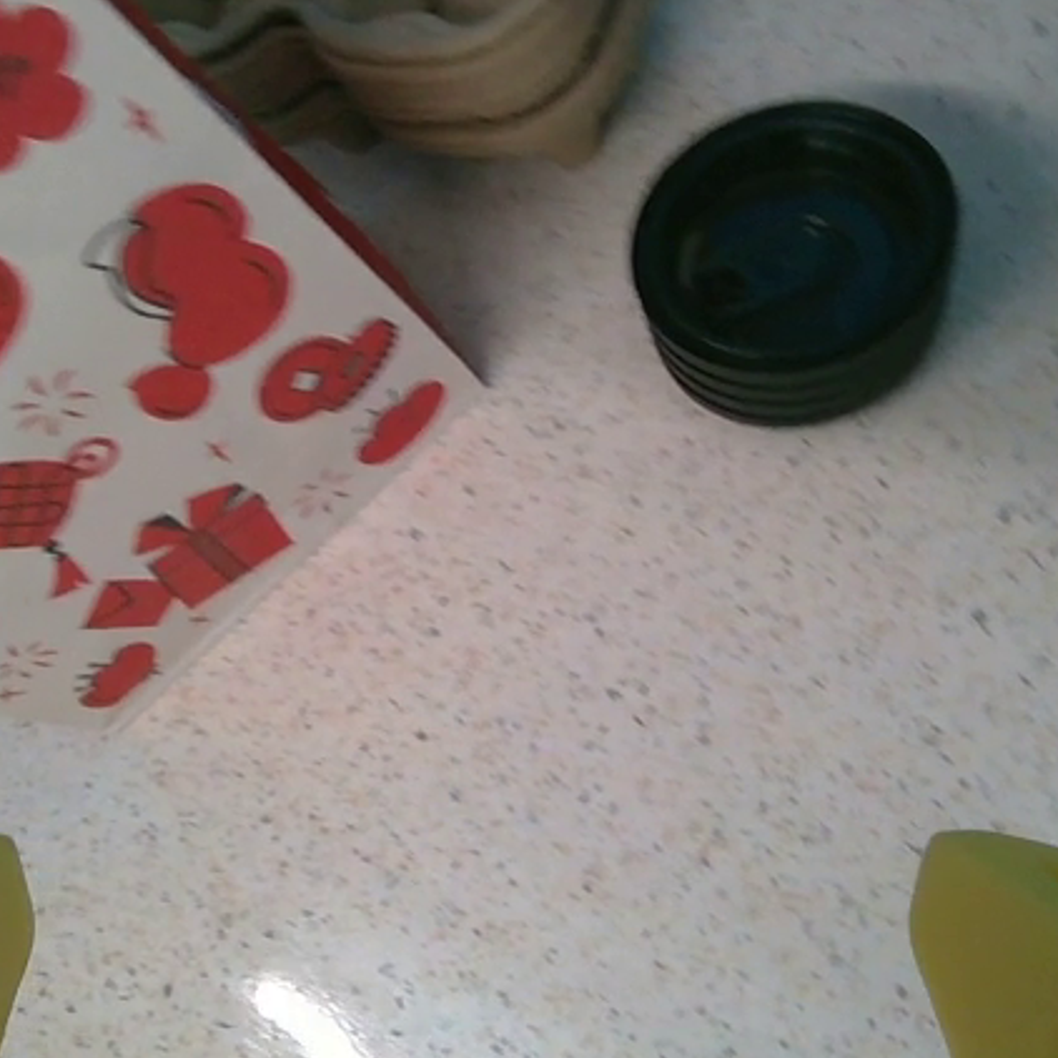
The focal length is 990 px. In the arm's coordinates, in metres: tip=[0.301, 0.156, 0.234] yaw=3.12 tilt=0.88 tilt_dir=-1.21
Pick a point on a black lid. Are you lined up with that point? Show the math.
Black lid: pixel (796, 236)
Going straight down, the gripper lands at: (780, 865)
Gap right in the picture ≈ 0.030 m
Gap up in the picture ≈ 0.179 m
Picture right, in the arm's axes = (cos(yaw), sin(yaw)) = (cos(3.12), sin(3.12)) = (-1.000, 0.022)
Picture up, in the arm's axes = (-sin(yaw), cos(yaw)) = (-0.022, -1.000)
Move = gap right × picture right + gap up × picture up = 0.030 × (-1.000, 0.022) + 0.179 × (-0.022, -1.000) = (-0.034, -0.178) m
Goal = tip + move = (0.301, 0.156) + (-0.034, -0.178) = (0.267, -0.022) m
Distance to move = √((-0.034)² + (-0.178)²) = 0.181 m
Lined up (within 0.02 m)? 0.181 ≥ 0.02, so no
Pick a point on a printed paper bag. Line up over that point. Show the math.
Printed paper bag: pixel (23, 374)
Going straight down, the gripper lands at: (780, 865)
Gap right in the picture ≈ -0.163 m
Gap up in the picture ≈ 0.126 m
Picture right, in the arm's axes = (cos(yaw), sin(yaw)) = (cos(3.12), sin(3.12)) = (-1.000, 0.022)
Picture up, in the arm's axes = (-sin(yaw), cos(yaw)) = (-0.022, -1.000)
Move = gap right × picture right + gap up × picture up = -0.163 × (-1.000, 0.022) + 0.126 × (-0.022, -1.000) = (0.160, -0.130) m
Goal = tip + move = (0.301, 0.156) + (0.160, -0.130) = (0.461, 0.026) m
Distance to move = √(0.160² + (-0.130)²) = 0.206 m
Lined up to begin with (within 0.02 m)? 0.206 ≥ 0.02, so no
